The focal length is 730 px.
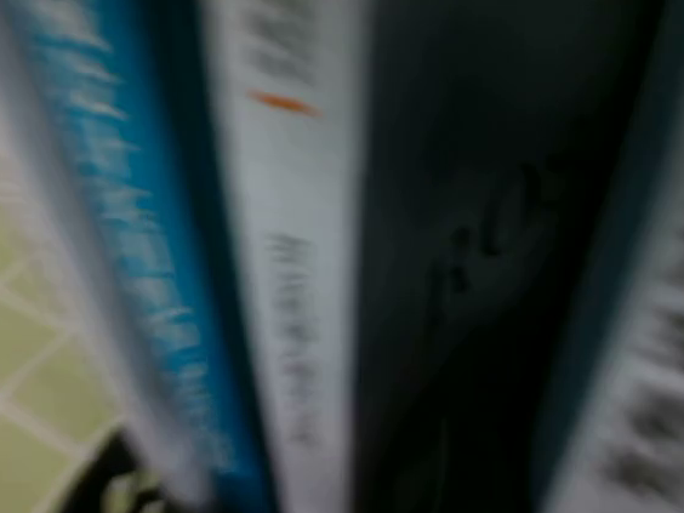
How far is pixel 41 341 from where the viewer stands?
0.244 m

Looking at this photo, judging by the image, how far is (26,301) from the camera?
253mm

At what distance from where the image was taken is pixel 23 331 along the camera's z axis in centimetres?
24.7

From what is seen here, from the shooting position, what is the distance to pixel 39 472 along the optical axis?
0.722ft

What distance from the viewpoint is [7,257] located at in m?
0.264
